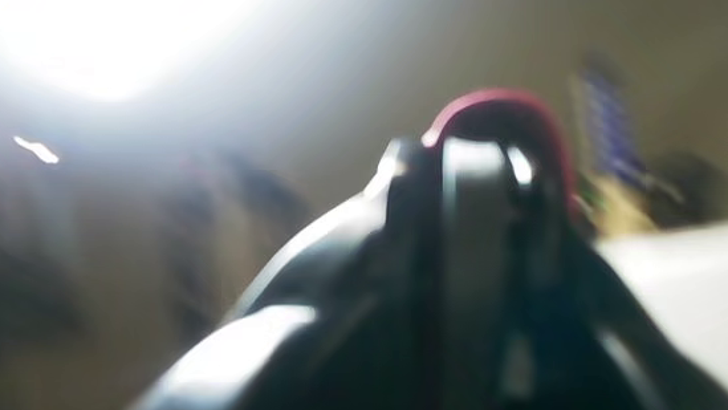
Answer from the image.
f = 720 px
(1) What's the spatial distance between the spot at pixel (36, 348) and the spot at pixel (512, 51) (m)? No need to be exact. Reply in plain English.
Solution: Measured in 3D, the distance from the spot at pixel (36, 348) to the spot at pixel (512, 51) is 2.2 metres.
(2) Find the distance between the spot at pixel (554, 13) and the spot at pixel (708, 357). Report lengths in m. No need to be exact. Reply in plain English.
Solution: The distance of the spot at pixel (554, 13) from the spot at pixel (708, 357) is about 2.0 metres.
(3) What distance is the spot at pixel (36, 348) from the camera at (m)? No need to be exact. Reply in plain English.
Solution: Measured from the camera, the spot at pixel (36, 348) is 3.1 metres away.
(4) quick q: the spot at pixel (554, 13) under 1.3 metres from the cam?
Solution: No.
